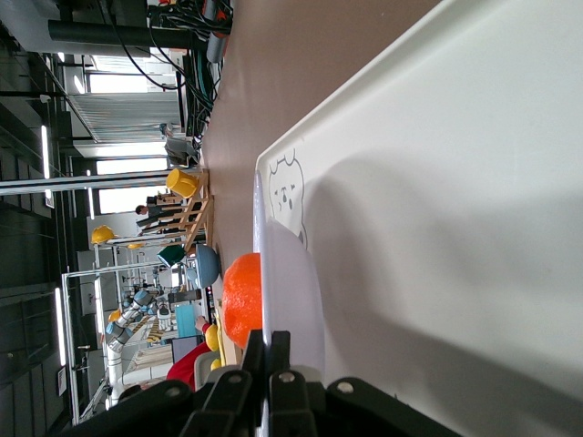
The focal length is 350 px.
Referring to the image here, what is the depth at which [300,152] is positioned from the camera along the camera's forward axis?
30.5cm

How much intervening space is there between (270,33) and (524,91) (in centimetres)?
31.7

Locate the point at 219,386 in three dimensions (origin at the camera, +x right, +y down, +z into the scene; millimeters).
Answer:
(-24, 54, 113)

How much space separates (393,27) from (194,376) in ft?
6.50

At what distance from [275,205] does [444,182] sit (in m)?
0.26

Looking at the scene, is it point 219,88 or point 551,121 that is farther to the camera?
point 219,88

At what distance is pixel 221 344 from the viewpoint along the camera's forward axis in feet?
3.31

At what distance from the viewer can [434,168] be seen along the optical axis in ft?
0.50

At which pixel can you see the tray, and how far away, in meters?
(437, 182), 0.152 meters

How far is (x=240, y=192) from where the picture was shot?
2.021 ft

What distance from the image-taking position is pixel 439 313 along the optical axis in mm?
159

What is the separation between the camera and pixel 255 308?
0.23 m

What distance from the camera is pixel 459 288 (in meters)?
0.15

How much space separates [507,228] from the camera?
0.12m

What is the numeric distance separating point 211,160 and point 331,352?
76.5cm

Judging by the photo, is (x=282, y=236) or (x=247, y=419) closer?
(x=247, y=419)

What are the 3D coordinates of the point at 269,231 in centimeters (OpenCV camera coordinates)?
(-1.3, 0.6, 19.0)

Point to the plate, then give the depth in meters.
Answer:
[297, 282], 0.172 meters

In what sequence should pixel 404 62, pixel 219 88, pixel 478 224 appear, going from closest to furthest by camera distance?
pixel 478 224
pixel 404 62
pixel 219 88
